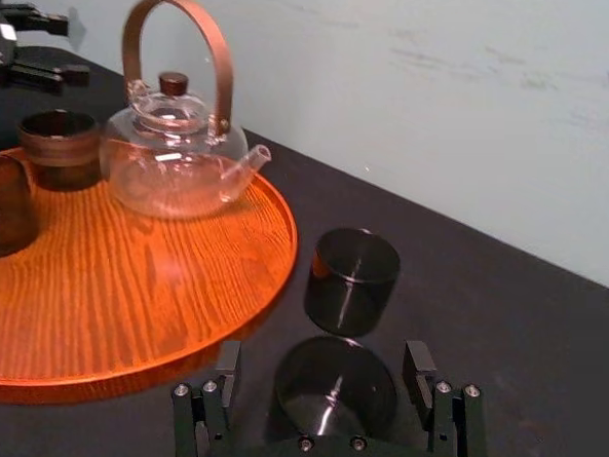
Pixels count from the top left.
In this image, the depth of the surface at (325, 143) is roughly 55.4 cm.
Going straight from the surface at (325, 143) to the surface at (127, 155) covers 27.1 cm.
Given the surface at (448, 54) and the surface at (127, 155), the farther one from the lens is the surface at (448, 54).
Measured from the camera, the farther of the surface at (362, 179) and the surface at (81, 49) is the surface at (81, 49).
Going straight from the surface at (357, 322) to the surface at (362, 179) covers 28.0 cm.
